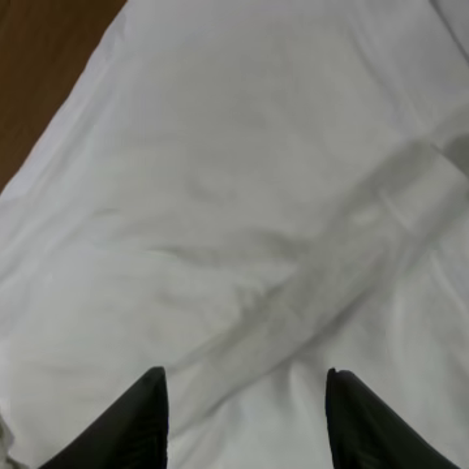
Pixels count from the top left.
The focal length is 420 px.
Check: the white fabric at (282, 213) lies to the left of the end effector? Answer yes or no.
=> no
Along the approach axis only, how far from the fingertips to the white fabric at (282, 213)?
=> 4.6 inches or so.
